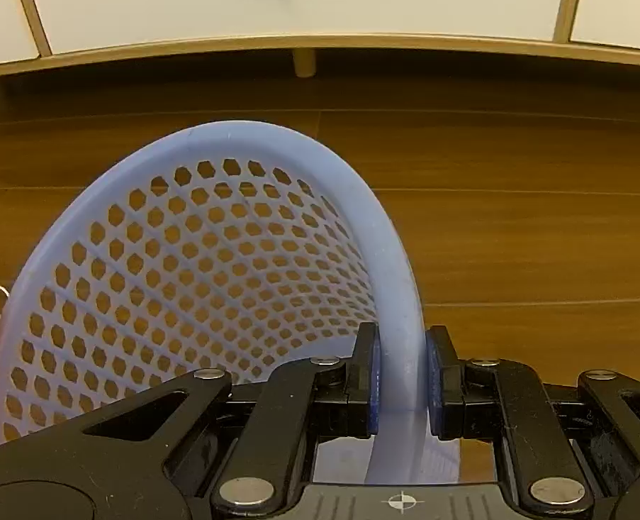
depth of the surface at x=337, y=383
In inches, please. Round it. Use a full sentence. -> From the viewpoint of this photo, the surface at x=337, y=383 is 4 inches away.
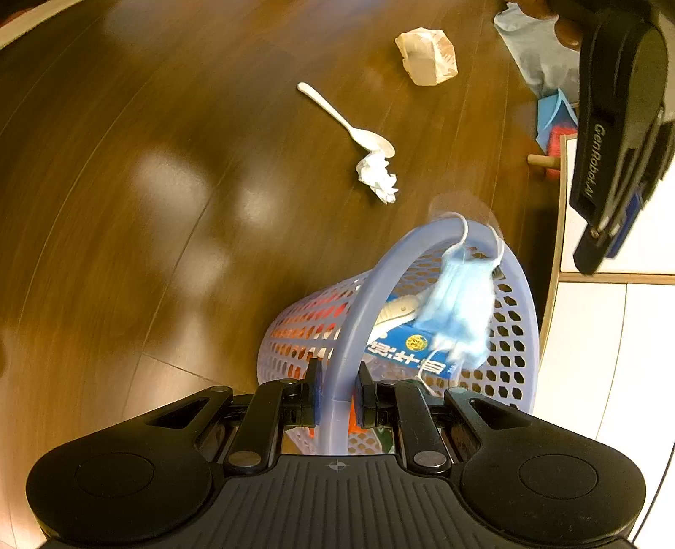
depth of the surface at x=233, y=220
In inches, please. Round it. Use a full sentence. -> From the viewpoint of this photo, the surface at x=233, y=220 is 12 inches away.
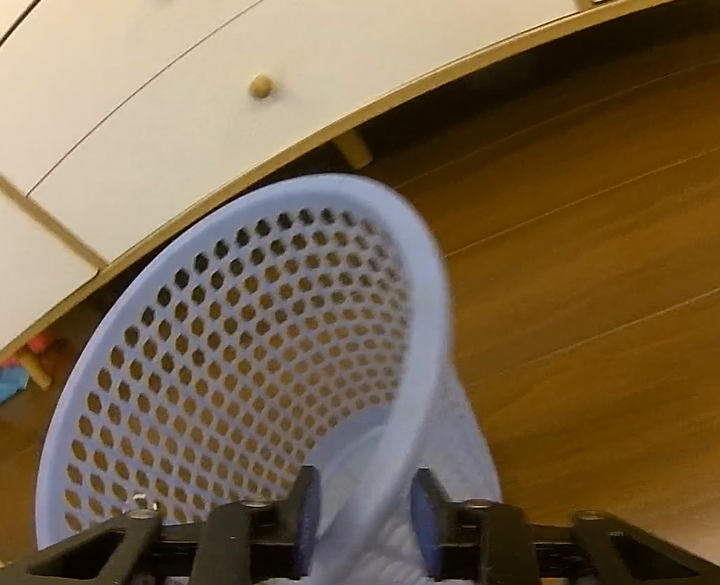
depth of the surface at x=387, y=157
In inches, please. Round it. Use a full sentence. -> From the viewpoint of this photo, the surface at x=387, y=157 is 25 inches away.
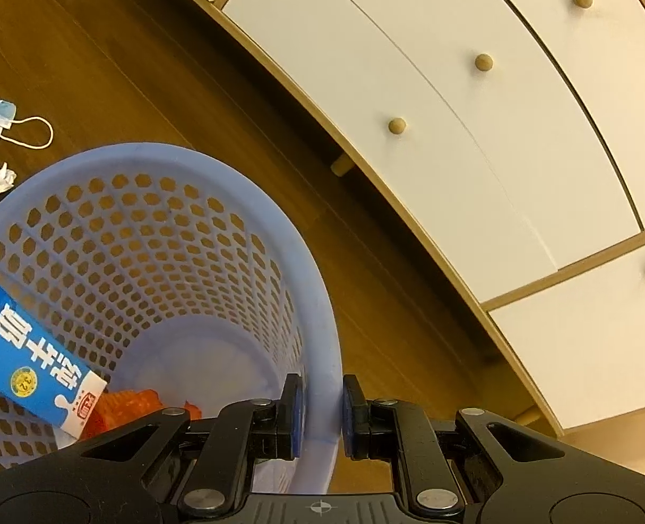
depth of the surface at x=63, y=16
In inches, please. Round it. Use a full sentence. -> From the viewpoint of this photo, the surface at x=63, y=16 is 18 inches away.
